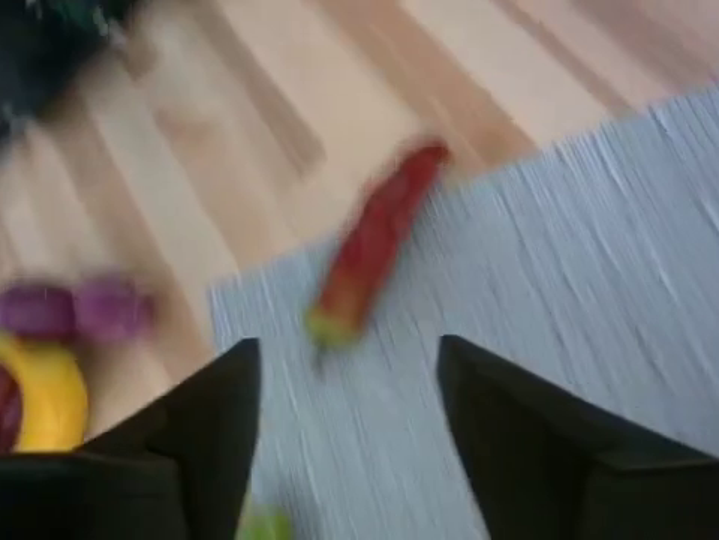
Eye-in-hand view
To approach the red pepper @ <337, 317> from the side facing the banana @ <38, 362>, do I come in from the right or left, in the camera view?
Left
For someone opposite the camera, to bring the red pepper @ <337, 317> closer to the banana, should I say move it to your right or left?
Right
